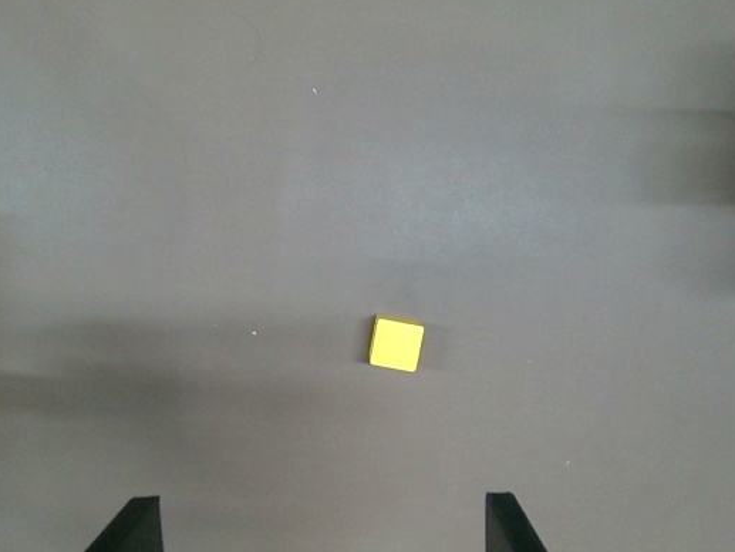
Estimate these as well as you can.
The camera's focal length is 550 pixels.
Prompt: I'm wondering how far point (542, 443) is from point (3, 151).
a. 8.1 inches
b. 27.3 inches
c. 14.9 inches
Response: b

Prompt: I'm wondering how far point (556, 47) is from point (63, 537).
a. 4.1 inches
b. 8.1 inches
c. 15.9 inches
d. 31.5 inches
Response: d

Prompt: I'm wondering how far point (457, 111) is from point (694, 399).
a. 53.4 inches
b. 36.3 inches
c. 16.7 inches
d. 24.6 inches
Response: c

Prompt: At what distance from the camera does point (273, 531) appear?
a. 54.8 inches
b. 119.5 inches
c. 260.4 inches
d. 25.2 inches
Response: d

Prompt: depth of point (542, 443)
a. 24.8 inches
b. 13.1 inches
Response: a

